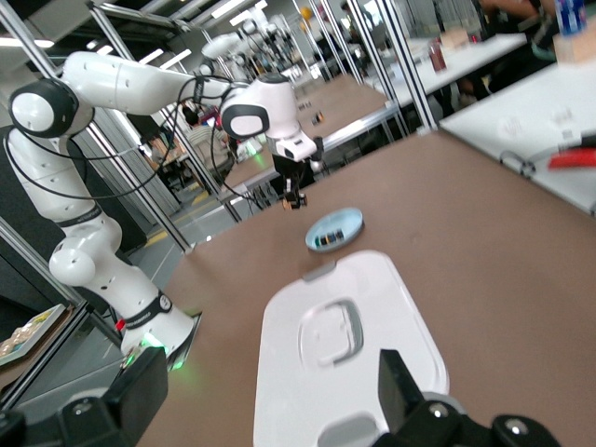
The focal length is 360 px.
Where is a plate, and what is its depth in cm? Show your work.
Position in the image: (346, 221)
Opposite edges: (305, 243), (363, 218)
Apparent size = √((363 − 305)² + (243 − 218)²) = 63 px
Real size ≈ 18.6 cm
Distance = focal length × real size / apparent size = 360 × 18.6 / 63 = 106.3 cm
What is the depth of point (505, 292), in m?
0.613
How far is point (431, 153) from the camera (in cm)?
123.2
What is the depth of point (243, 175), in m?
2.376
